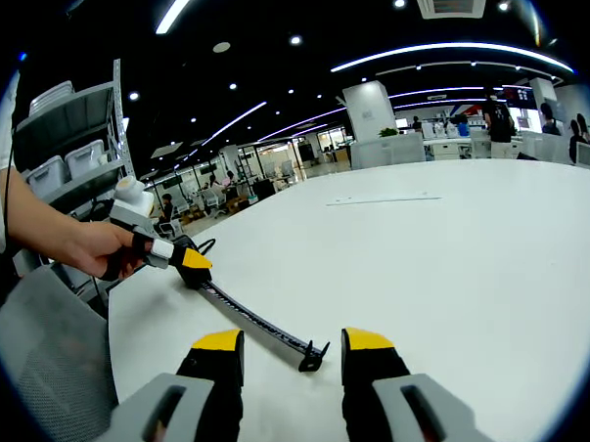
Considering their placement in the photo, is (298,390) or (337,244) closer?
(298,390)

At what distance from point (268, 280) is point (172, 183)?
19.115ft

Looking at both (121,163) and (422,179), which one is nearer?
(422,179)

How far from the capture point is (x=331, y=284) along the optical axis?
22.7 centimetres

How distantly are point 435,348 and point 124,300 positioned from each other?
0.549m

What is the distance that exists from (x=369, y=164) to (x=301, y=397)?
3.773 feet

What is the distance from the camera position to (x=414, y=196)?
41.8 centimetres

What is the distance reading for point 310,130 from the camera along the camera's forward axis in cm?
528.7

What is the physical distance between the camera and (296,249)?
343 mm

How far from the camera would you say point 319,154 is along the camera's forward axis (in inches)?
208.99

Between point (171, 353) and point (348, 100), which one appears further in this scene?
point (348, 100)

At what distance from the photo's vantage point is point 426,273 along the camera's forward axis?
0.185 metres

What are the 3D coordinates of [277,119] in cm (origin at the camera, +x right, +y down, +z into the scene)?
(-47.7, -279.8, 521.8)

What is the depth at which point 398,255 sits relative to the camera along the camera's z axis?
9.21 inches

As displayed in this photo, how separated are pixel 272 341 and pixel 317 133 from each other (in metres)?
5.771

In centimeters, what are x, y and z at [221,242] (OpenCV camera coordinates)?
(-19.2, 5.4, 51.7)

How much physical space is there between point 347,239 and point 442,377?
25.7 centimetres

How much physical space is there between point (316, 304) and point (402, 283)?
0.306 feet

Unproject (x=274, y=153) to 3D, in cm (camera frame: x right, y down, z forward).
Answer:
(-54.7, -183.1, 534.2)

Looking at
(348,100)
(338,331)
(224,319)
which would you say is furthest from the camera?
(348,100)

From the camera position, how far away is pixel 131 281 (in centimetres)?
43.8

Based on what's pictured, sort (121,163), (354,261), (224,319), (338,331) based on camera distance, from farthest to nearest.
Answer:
(121,163) > (354,261) > (224,319) > (338,331)

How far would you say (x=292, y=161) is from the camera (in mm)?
5282
